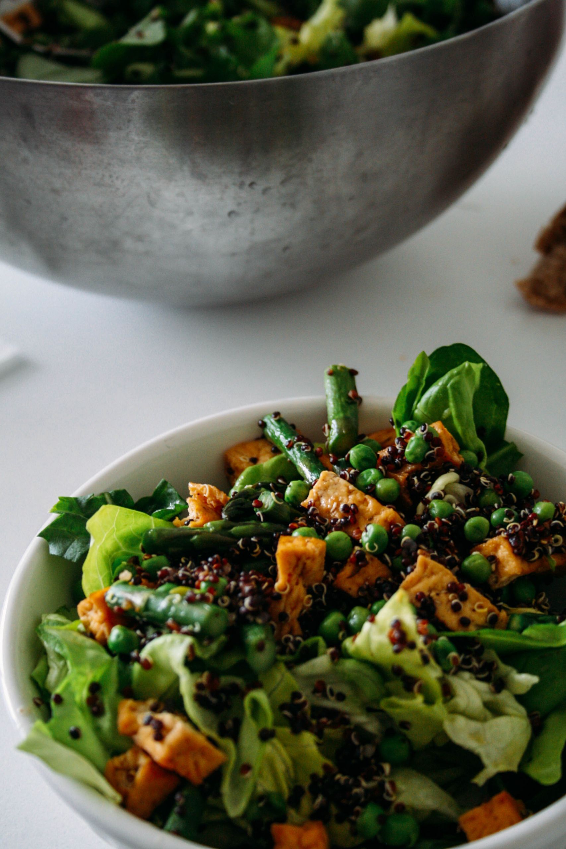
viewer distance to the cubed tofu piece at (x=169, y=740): 31.1 cm.
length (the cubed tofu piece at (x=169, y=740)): 3.0 cm.
